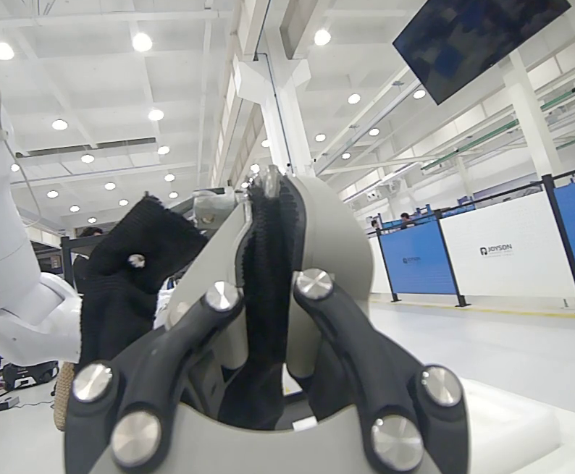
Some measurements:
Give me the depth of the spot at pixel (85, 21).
Depth: 300.5 cm.
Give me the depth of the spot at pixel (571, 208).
Depth: 291.7 cm.
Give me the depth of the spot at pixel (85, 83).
Depth: 388.1 cm.
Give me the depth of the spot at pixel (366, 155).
Depth: 573.0 cm.
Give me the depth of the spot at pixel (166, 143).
Depth: 565.7 cm.
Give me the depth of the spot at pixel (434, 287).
Depth: 440.4 cm.
